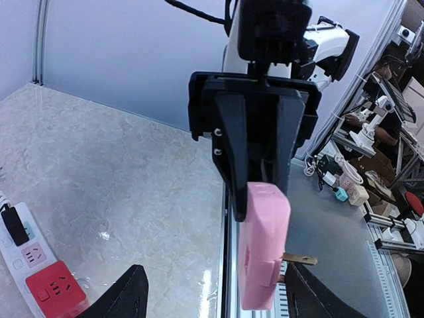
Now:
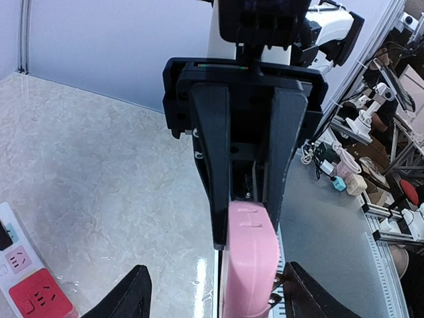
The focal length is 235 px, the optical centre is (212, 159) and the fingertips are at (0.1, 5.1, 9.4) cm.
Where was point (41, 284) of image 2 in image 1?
[57, 275]
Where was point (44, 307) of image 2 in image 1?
[58, 296]
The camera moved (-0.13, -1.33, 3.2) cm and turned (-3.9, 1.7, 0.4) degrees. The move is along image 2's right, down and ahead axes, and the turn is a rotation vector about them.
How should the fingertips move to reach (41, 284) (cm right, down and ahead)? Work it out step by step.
In image 1: (57, 275)
Lens distortion: too large to triangulate
Depth ~ 18.2 cm
Right of the camera ~ -18.8 cm
Down from the camera ~ 13.7 cm
Offset = (right, down, depth) - fingertips = (-18.8, 13.7, 18.2) - (0.1, 5.1, 9.4) = (-18.9, 8.6, 8.8) cm
Between the fingers? no
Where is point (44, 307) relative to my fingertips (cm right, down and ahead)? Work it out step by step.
In image 1: (58, 296)
Lens distortion: too large to triangulate
Depth ~ 16.5 cm
Right of the camera ~ -17.7 cm
Down from the camera ~ 15.5 cm
Offset = (right, down, depth) - fingertips = (-17.7, 15.5, 16.5) - (0.1, 5.1, 9.4) = (-17.8, 10.4, 7.1) cm
Between the fingers? no
